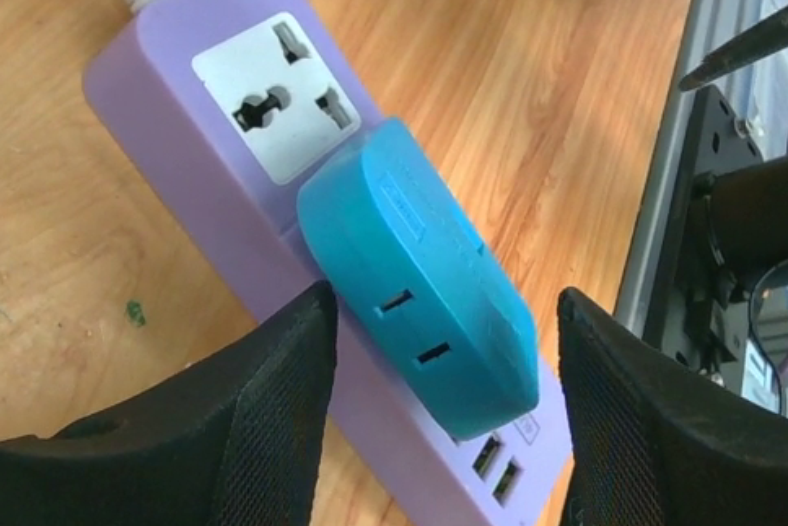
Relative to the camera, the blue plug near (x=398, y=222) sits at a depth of 13.1 cm.
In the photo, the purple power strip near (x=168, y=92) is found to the left of the gripper.
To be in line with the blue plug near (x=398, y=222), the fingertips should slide 0.9 cm to the left.
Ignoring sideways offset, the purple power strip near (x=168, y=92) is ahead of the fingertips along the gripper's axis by 3.0 cm.
